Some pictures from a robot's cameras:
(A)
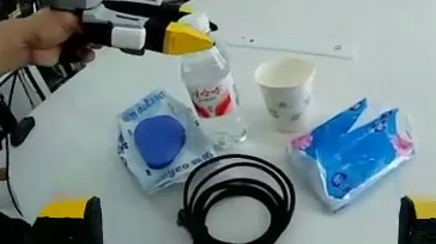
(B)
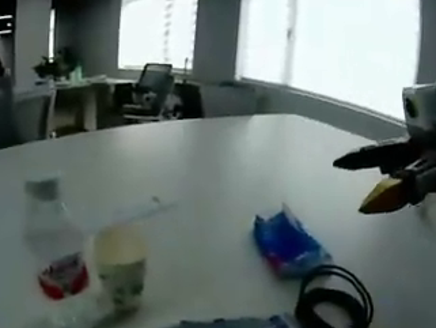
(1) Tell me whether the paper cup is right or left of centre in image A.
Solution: right
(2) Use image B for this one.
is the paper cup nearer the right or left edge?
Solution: left
